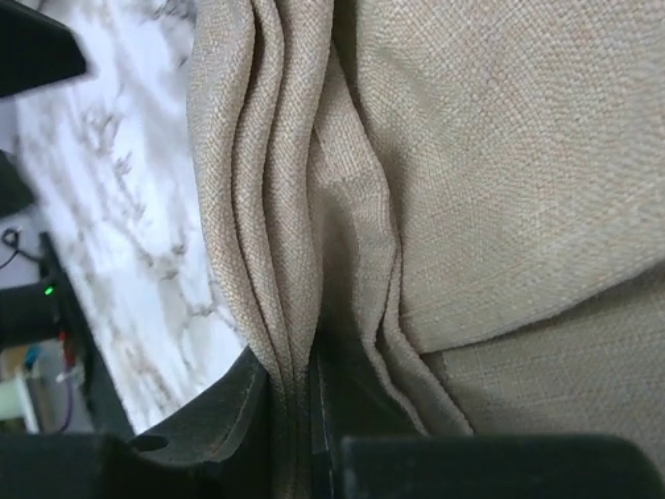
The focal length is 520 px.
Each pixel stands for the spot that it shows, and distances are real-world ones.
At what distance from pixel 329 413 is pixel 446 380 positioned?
3.8cm

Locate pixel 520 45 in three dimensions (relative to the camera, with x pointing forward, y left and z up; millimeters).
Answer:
(87, -31, 33)

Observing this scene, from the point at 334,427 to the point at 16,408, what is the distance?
1067 millimetres

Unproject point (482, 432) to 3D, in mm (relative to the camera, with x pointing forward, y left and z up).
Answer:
(108, -31, -38)

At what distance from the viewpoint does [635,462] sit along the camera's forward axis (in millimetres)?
33

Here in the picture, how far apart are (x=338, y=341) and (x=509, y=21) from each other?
0.08 m

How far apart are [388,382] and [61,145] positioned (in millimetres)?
411

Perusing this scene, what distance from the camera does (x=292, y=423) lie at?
0.11 meters

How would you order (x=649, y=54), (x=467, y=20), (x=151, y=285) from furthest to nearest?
(x=151, y=285) > (x=467, y=20) > (x=649, y=54)

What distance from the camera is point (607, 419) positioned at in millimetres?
87

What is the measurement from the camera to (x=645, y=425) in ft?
0.27

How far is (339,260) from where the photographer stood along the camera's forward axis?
126 millimetres

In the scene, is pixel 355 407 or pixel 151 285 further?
pixel 151 285

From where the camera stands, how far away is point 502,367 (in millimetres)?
102

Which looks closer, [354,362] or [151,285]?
[354,362]

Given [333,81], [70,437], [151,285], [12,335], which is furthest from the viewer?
[12,335]

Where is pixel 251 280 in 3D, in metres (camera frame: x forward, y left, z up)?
(0.109, 0.017, -0.007)

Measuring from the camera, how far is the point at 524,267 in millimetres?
92

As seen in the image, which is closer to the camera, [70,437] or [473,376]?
[70,437]

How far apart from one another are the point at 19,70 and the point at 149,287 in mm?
168

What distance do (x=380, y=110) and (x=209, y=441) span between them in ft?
0.25

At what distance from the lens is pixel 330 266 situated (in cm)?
12.7

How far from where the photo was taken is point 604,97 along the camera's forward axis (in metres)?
0.08
